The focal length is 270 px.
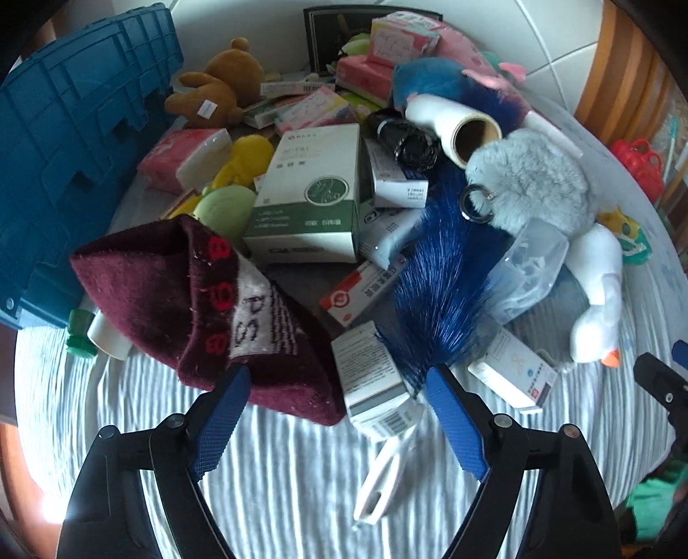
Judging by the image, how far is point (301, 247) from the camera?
176 mm

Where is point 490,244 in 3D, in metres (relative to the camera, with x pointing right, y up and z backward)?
(0.094, 0.031, -0.143)

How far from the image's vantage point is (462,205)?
153 millimetres

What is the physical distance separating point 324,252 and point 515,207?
128mm

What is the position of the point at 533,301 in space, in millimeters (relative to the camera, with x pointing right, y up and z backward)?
(106, -4, -117)

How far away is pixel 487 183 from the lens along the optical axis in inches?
5.28

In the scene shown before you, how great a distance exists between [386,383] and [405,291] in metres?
0.060

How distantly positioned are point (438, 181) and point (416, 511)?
235 mm

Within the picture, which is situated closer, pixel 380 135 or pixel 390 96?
pixel 380 135

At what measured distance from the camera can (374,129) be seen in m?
0.229

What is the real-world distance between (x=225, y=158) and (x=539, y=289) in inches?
13.27

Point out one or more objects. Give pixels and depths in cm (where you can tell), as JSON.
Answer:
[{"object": "blue bristle brush", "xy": [439, 297], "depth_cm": 14.1}, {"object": "green-and-white box", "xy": [309, 198], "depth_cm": 17.8}, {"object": "small white medicine box", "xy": [372, 379], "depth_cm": 12.8}, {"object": "pale striped cloth", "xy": [279, 482], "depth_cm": 14.4}, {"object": "blue storage crate", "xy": [64, 142]}, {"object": "maroon knit hat", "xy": [188, 293], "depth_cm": 14.5}]

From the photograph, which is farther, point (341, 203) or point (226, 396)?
point (341, 203)

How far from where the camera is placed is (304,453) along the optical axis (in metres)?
0.154

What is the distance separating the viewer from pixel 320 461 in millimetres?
151

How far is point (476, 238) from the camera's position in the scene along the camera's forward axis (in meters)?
0.147

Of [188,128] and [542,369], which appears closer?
[542,369]

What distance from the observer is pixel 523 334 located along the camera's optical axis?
0.178 meters
